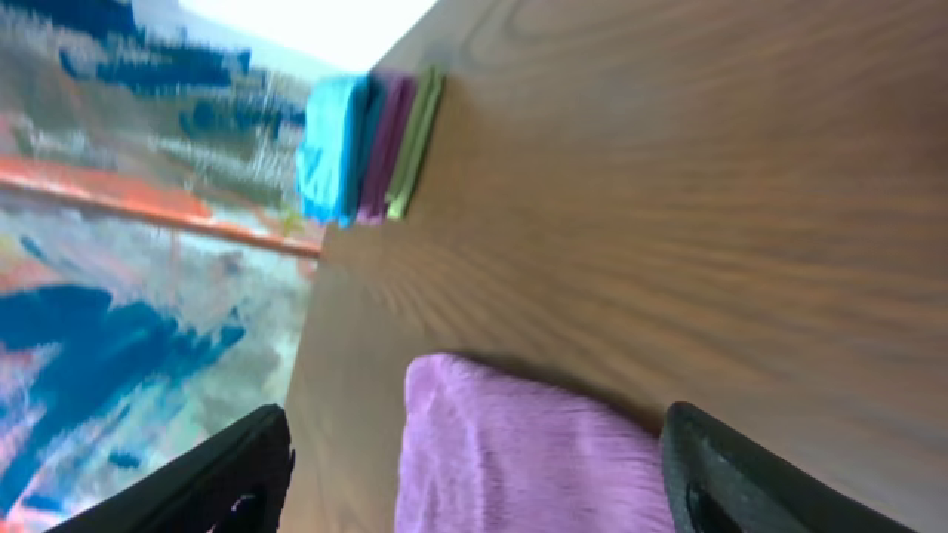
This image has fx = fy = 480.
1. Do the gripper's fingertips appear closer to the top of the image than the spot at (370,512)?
yes
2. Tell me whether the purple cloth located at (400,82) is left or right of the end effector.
left
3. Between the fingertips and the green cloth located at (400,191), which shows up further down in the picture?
the fingertips
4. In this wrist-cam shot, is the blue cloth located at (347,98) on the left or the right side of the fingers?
left
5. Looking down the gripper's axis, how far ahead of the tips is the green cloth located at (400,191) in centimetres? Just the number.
39
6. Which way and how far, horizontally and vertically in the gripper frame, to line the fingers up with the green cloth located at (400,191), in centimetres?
7 left, 6 down
